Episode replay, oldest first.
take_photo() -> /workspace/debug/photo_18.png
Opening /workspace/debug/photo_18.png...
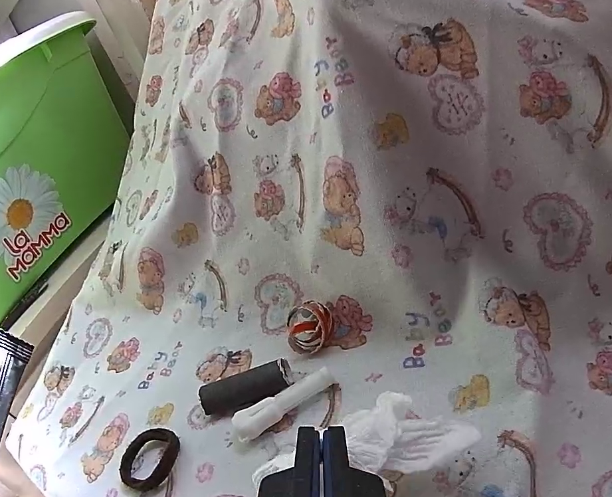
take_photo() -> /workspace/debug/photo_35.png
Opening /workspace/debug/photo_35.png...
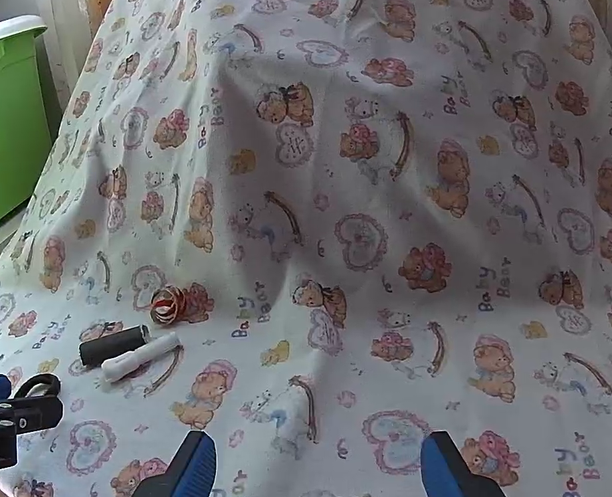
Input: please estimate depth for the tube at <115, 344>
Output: 23.3 cm
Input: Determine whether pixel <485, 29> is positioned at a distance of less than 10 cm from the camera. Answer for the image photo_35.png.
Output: no
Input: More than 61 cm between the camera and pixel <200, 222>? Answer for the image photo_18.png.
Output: no
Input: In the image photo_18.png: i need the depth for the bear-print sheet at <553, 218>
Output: 16.3 cm
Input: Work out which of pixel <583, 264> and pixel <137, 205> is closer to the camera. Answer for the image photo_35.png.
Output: pixel <583, 264>
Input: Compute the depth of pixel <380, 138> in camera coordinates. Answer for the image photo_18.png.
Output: 18.0 cm
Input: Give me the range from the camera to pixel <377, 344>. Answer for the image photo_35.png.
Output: 22.3 cm
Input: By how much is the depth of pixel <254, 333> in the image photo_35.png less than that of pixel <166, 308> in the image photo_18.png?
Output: 3.8 cm
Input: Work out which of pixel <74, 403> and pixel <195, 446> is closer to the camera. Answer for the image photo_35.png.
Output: pixel <195, 446>
